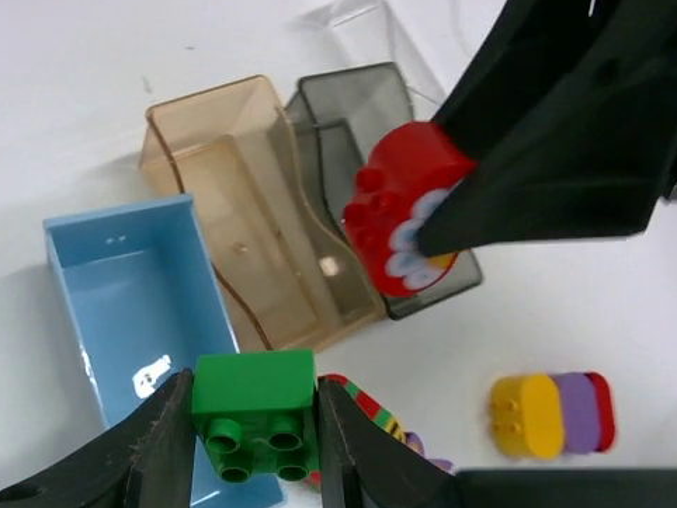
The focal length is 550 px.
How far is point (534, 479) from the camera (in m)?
0.034
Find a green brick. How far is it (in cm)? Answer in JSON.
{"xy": [252, 403], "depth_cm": 13.6}
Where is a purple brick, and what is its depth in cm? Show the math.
Location: (576, 389)
Opposite edges: (571, 373), (585, 452)
Apparent size = √((585 − 571)² + (452 − 373)²) = 80 px
True size ≈ 6.0 cm
Depth = focal length × true size / apparent size = 550 × 6.0 / 80 = 41.2 cm
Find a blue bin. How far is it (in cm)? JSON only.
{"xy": [129, 264], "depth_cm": 33.7}
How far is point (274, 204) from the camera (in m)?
0.383
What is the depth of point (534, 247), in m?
0.472
